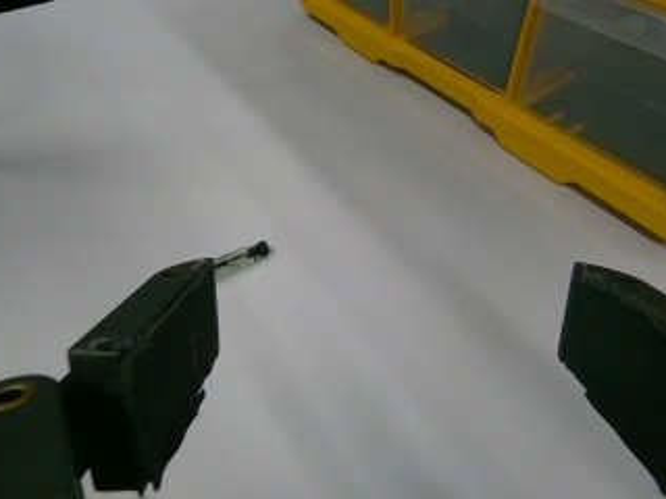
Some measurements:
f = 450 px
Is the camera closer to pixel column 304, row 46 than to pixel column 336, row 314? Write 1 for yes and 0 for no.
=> 0
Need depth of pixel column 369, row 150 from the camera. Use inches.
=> 12.4in
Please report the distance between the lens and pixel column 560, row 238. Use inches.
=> 9.9in
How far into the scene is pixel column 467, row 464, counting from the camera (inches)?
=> 7.2in
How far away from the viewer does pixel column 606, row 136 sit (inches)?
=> 10.0in
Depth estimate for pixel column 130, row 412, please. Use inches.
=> 2.6in
